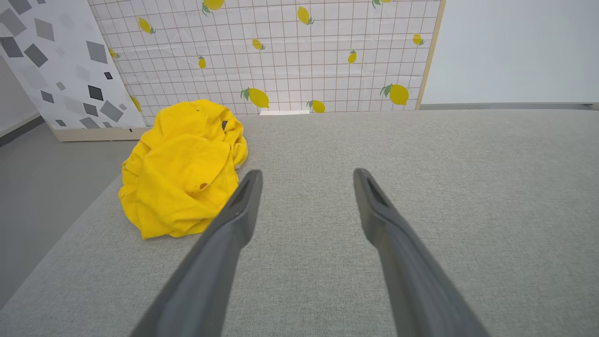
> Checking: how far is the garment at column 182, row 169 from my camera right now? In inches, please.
about 10.8 inches
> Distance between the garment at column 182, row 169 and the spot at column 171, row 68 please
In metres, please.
about 0.822 metres
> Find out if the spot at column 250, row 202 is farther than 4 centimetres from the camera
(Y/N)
Y
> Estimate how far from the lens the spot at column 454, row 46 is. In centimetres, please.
about 97.1 centimetres
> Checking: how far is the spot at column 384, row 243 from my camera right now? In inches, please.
about 3.0 inches
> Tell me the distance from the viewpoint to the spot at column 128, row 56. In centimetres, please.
about 88.2 centimetres
